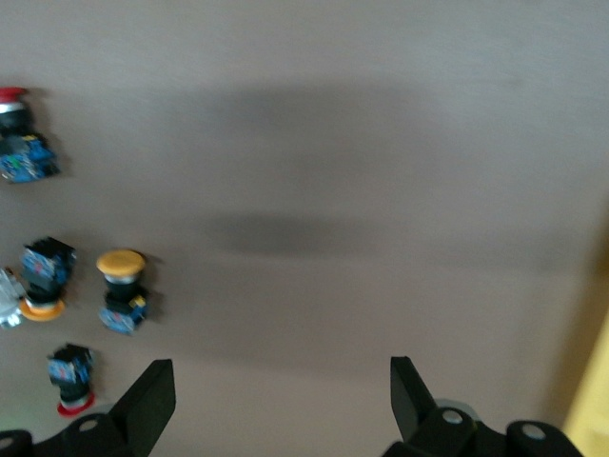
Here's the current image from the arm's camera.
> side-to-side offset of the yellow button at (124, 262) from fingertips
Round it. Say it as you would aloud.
Left by sixteen centimetres.
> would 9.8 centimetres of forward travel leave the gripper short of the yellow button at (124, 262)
Yes.
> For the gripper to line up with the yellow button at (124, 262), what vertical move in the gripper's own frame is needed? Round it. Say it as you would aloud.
Up by one centimetre.
